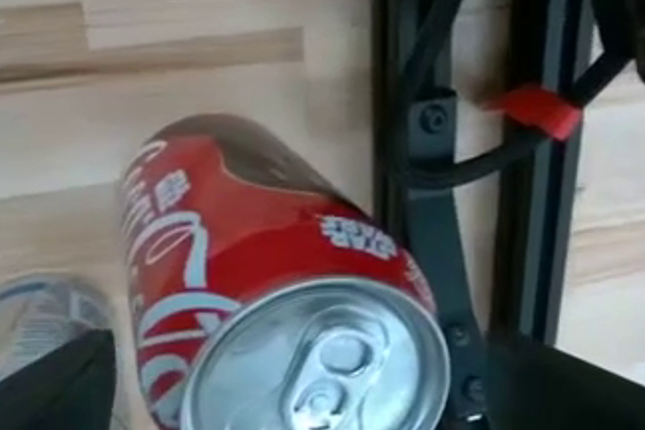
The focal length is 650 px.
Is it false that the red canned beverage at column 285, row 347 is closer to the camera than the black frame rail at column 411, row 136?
No.
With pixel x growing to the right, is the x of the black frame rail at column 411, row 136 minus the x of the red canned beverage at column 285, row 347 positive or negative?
Positive.
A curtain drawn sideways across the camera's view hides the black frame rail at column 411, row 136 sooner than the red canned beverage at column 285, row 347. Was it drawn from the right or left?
Right.
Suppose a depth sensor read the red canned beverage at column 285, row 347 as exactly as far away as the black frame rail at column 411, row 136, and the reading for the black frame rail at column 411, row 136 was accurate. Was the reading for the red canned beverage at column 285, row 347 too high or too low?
Too high.
